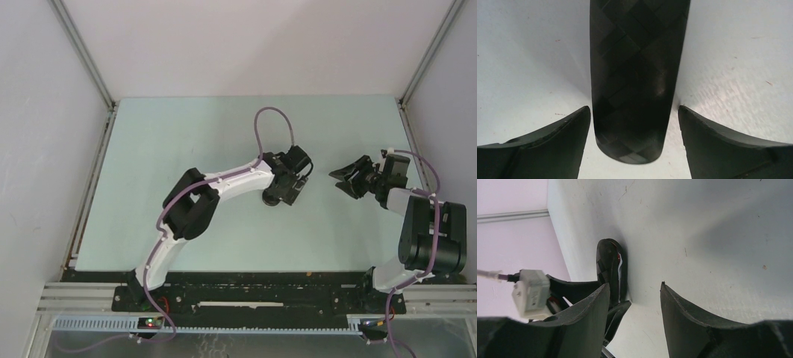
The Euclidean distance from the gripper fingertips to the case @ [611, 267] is 127 millimetres.
